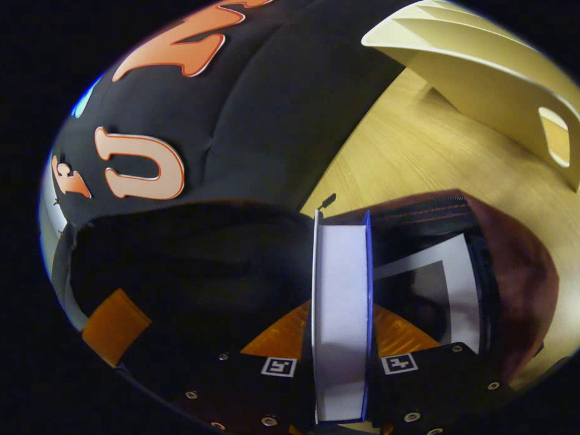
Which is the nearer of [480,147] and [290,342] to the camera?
[290,342]

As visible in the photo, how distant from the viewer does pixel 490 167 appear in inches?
5.40

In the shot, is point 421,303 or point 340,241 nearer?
point 340,241

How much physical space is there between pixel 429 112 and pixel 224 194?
53.3 centimetres

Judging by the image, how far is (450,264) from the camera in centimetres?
13.3

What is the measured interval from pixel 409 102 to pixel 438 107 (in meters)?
0.084

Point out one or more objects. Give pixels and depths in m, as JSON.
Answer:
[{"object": "book", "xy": [341, 305], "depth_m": 0.094}]

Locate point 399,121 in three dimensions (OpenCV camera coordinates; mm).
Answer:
(199, -217, 301)

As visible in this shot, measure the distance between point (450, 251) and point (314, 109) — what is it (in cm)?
38.1

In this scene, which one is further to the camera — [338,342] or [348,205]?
[348,205]

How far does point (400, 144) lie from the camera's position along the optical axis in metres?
0.292

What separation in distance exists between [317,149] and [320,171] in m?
0.087

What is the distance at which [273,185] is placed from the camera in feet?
1.746

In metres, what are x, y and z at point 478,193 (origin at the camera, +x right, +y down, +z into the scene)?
(0.215, -0.035, 0.154)

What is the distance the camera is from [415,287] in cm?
16.0

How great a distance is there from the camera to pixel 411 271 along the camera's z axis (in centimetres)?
17.0

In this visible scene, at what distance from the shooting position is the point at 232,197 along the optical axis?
55.6 cm

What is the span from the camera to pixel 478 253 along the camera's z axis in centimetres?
11.3
